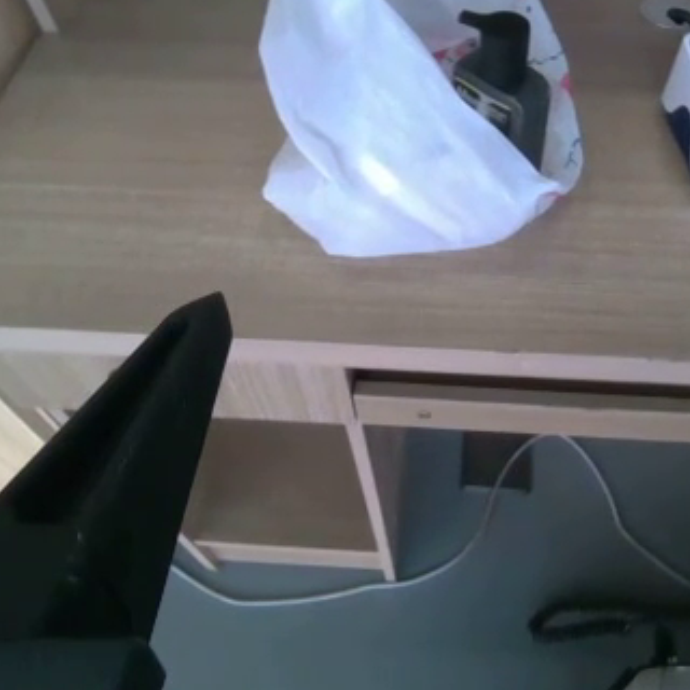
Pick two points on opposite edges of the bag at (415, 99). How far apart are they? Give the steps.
True size ≈ 21.0 cm
Endpoints: (272, 99), (570, 99)
Size in the image = 570 - 272 = 298 px
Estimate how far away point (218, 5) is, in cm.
66.6
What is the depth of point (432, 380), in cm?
54.6
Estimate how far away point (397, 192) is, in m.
0.456
